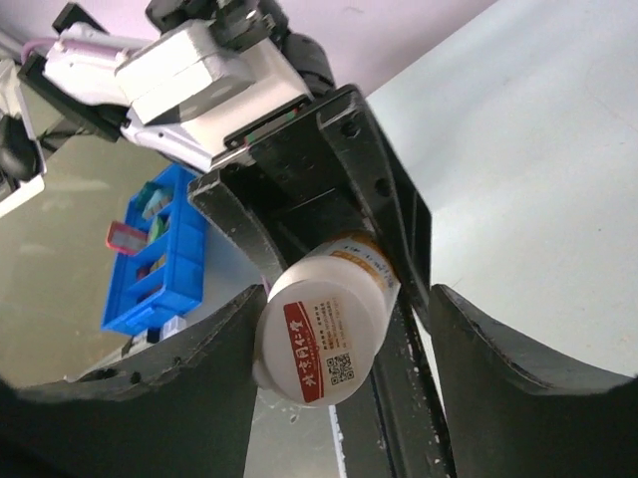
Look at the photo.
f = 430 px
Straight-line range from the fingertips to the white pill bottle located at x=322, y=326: 1.8 centimetres.
